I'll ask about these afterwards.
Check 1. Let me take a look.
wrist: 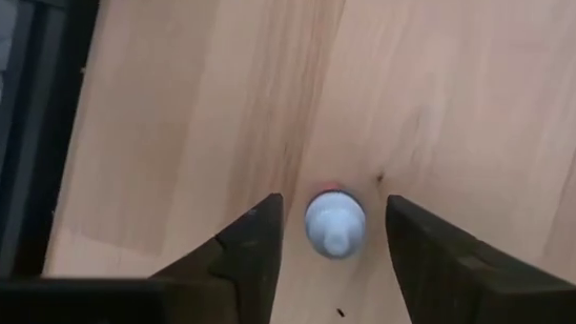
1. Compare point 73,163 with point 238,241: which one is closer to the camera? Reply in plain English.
Comparing point 73,163 with point 238,241, the nearer to the camera is point 238,241.
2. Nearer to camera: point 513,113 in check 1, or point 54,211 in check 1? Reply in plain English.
Of point 513,113 in check 1 and point 54,211 in check 1, the one in front from the camera's view is point 513,113 in check 1.
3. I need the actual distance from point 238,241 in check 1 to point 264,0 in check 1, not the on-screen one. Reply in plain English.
The distance from point 238,241 in check 1 to point 264,0 in check 1 is 9.4 cm.
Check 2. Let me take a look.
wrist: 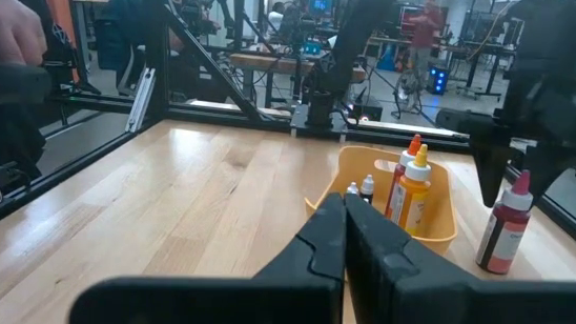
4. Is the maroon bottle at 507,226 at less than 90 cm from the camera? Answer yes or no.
yes
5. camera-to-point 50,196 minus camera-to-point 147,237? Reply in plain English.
Depth-wise, point 50,196 exceeds point 147,237 by 6.2 cm.
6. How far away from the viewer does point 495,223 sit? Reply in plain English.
In this image, the depth of point 495,223 is roughly 36.1 cm.
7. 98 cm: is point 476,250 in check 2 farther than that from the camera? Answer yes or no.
no
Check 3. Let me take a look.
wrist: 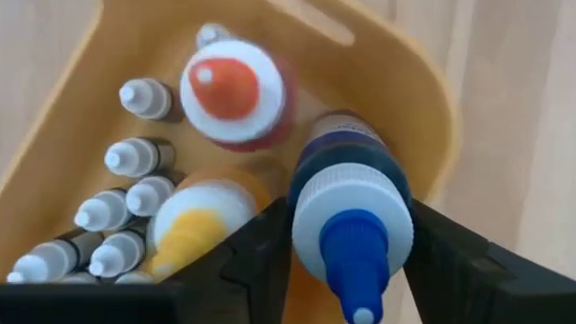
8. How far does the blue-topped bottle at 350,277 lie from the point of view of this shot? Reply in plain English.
From the lens, the blue-topped bottle at 350,277 is about 6.5 cm away.
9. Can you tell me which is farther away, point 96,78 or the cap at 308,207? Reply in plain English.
Out of point 96,78 and the cap at 308,207, the one further from the camera is point 96,78.
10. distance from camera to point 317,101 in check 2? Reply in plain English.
Point 317,101 in check 2 has a depth from the camera of 73.0 cm.
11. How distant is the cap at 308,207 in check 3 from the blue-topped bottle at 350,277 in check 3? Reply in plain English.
The blue-topped bottle at 350,277 in check 3 and the cap at 308,207 in check 3 are 2.0 cm apart.
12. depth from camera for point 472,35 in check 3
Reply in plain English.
Looking through the camera, point 472,35 in check 3 is about 18.5 cm away.
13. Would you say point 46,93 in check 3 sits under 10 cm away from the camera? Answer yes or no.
no
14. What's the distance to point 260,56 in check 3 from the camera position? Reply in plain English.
The camera sees point 260,56 in check 3 at a depth of 9.0 cm.
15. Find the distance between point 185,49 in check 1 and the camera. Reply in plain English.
Point 185,49 in check 1 lies at roughly 13.3 cm from the camera.
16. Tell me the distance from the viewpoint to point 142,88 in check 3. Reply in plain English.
Point 142,88 in check 3 has a depth from the camera of 16.5 cm.
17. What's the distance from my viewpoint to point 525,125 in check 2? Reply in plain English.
By my estimate, point 525,125 in check 2 is 32.3 cm from the camera.
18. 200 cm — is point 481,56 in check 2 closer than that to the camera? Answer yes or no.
no
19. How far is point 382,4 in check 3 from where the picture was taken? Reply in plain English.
The camera's distance to point 382,4 in check 3 comes out to 18.6 cm.
